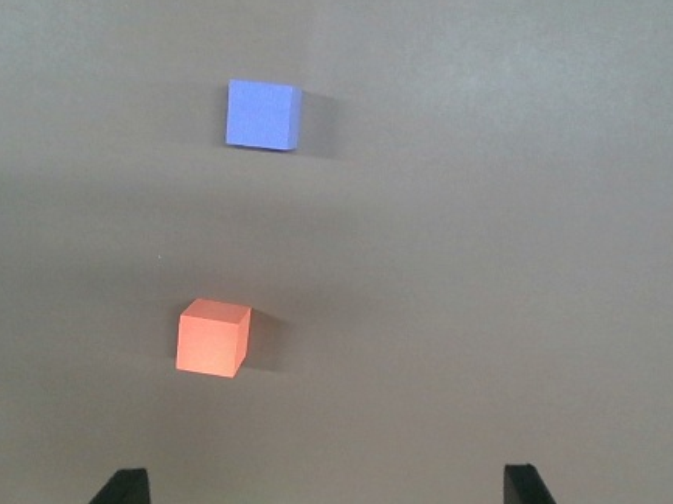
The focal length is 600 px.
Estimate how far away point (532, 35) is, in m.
0.590
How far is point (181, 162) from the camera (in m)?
0.640
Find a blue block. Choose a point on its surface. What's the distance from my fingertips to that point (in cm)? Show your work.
Where the fingertips would meet: at (327, 476), depth ≈ 16.4 cm
Blue block: at (265, 111), depth ≈ 56.2 cm
Forward = object depth − fingertip depth = 56.2 − 16.4 = 39.8 cm
Right of the fingertips ≈ -8.5 cm
Down from the fingertips ≈ -19.6 cm
Straight-line distance = √(forward² + right² + down²) = √(39.8² + (-8.5)² + (-19.6)²) = 45.2 cm
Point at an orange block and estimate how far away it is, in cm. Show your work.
Location: (213, 333)
Opposite edges: (207, 374), (218, 301)
Apparent size = √((218 − 207)² + (374 − 301)²) = 74 px
Actual size ≈ 7.8 cm
Depth = focal length × actual size / apparent size = 600 × 7.8 / 74 = 63.2 cm
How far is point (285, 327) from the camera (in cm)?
67.8
